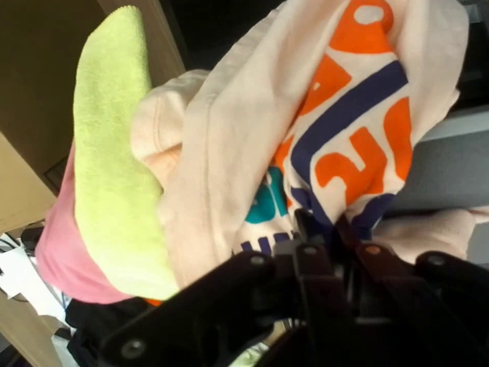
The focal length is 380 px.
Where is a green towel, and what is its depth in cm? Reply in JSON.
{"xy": [118, 187], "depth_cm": 25.7}
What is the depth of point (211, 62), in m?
1.39
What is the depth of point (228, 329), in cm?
11.1
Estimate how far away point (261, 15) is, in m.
1.24
